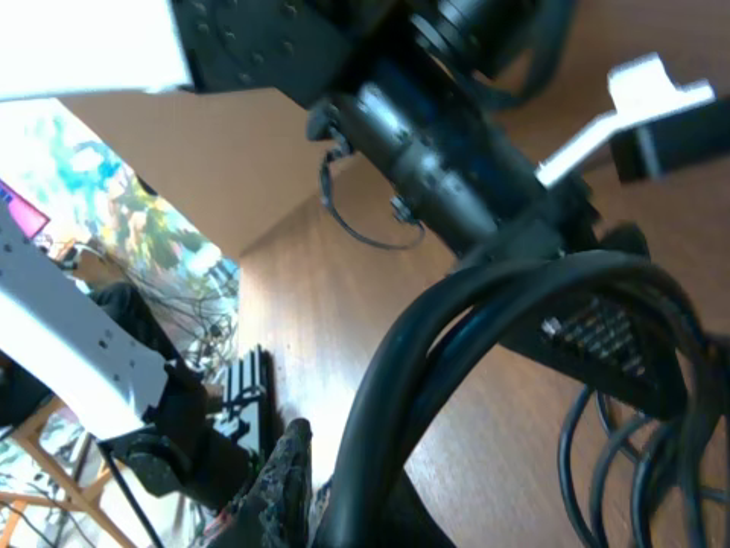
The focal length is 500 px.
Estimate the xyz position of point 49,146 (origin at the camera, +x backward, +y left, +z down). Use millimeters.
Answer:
(-2293, 1532, -617)

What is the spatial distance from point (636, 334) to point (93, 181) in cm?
272.9

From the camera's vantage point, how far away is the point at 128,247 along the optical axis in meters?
2.628

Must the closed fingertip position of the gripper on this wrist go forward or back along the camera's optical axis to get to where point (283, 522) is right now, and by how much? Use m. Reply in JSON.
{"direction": "back", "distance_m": 0.036}

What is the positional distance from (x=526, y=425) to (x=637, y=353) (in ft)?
0.635

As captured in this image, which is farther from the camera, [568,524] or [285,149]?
[285,149]

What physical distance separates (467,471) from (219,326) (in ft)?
8.707

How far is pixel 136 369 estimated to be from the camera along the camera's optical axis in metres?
0.373

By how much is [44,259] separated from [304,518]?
1.142 ft

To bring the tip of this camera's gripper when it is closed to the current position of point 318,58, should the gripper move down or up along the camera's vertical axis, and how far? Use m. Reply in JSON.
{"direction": "up", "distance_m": 0.121}

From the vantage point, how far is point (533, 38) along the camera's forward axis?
21.9 centimetres

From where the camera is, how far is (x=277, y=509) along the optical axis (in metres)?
0.062

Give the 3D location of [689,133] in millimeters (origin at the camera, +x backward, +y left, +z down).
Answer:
(-205, -131, -57)

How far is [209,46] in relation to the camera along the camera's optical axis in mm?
196

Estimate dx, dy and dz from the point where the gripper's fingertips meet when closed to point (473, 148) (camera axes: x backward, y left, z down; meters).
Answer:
(-0.122, -0.052, -0.089)

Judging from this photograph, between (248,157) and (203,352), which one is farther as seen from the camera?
(203,352)

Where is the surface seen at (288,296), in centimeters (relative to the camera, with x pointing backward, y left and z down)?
(-73.3, 11.6, 3.3)

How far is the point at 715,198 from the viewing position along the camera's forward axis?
0.402 m

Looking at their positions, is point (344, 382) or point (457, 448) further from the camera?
point (344, 382)

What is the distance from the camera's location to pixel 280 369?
617 millimetres

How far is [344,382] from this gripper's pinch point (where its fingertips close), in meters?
0.438

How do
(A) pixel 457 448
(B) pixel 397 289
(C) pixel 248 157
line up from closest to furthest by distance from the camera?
(A) pixel 457 448
(B) pixel 397 289
(C) pixel 248 157

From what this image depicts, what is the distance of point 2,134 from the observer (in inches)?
87.09

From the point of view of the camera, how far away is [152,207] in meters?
2.568

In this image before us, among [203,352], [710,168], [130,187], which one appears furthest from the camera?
[203,352]

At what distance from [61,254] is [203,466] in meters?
2.250

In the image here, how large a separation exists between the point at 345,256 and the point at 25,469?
210.6 centimetres
